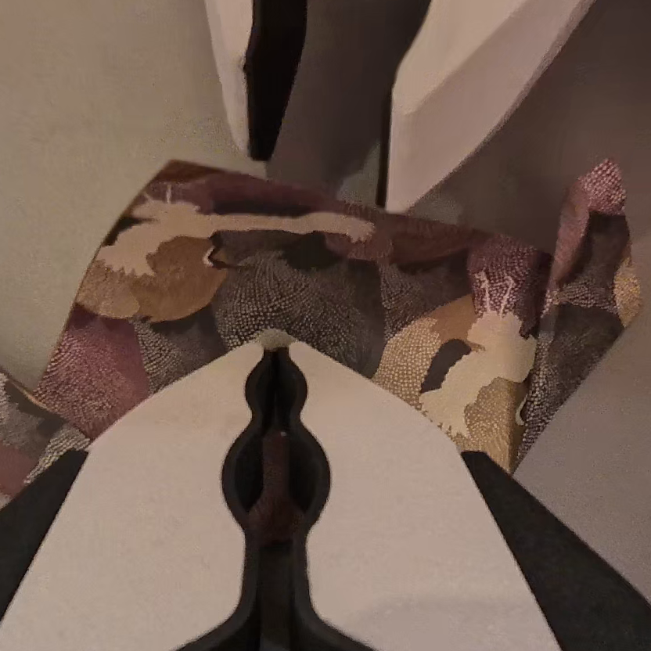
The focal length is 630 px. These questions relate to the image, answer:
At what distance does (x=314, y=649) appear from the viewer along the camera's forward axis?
0.217ft

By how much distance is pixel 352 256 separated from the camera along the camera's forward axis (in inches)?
6.00

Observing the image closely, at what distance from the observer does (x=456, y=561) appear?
0.247ft

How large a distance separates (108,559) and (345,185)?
108 mm

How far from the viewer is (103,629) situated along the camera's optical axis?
6.4 cm

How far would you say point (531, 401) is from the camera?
14.5 centimetres

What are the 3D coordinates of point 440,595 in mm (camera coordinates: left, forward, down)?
(-13, 70, 32)

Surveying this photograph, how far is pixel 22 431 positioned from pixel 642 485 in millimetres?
138

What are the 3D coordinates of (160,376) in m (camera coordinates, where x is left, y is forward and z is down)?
(0.039, 0.144, 0.013)

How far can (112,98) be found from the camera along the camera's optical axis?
15.9cm

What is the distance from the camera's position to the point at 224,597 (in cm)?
6.9

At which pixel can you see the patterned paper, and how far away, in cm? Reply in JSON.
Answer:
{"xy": [313, 290], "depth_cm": 15.0}

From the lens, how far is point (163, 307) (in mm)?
147
